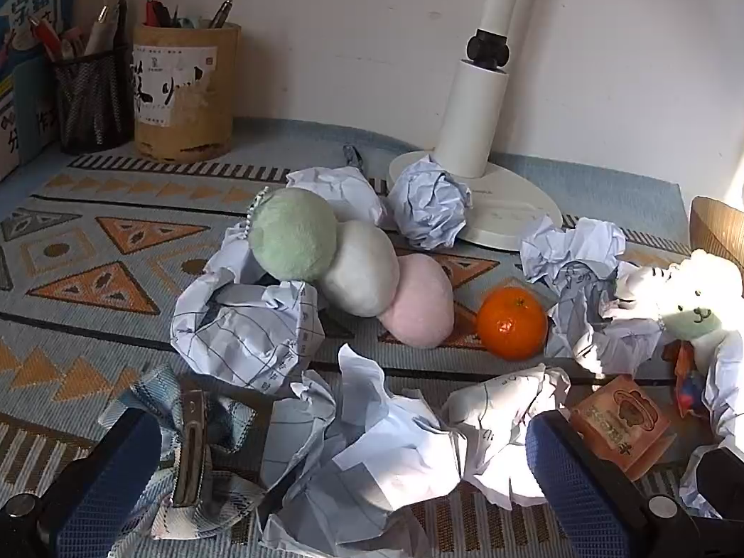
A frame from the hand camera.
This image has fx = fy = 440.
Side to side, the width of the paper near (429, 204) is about 0.052 meters.
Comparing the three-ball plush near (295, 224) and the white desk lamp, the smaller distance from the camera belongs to the three-ball plush.
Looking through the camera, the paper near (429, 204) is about 0.274 meters away.
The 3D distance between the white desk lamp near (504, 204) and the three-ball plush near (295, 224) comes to 0.226 meters.
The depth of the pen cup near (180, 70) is 0.306 meters.
